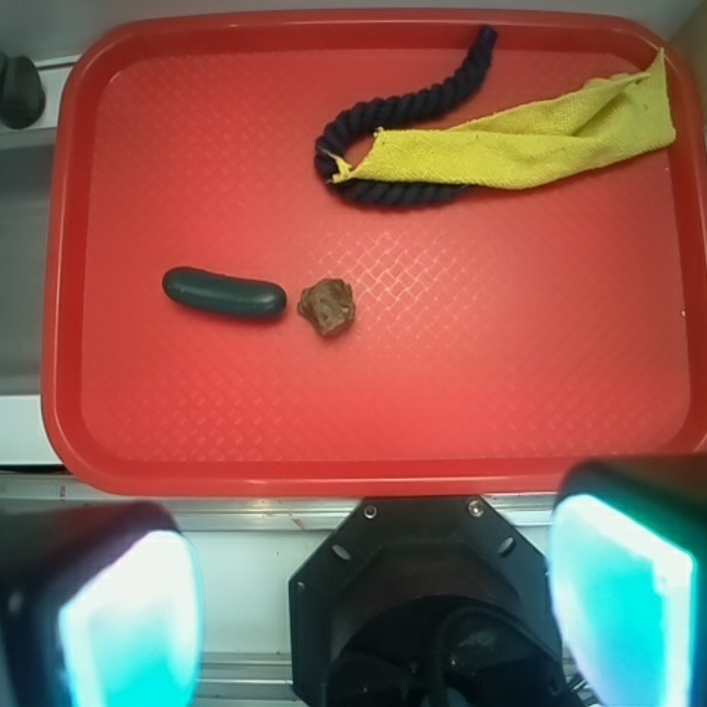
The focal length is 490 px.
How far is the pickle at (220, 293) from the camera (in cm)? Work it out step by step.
True size ≈ 7.2 cm
Opposite edges: (162, 283), (285, 306)
Apparent size = sqrt((285 - 162)^2 + (306 - 283)^2) = 125 px
Depth = focal length * true size / apparent size = 490 * 7.2 / 125 = 28.2 cm
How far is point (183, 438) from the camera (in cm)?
28.8
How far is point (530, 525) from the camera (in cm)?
28.5
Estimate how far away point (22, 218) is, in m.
0.327
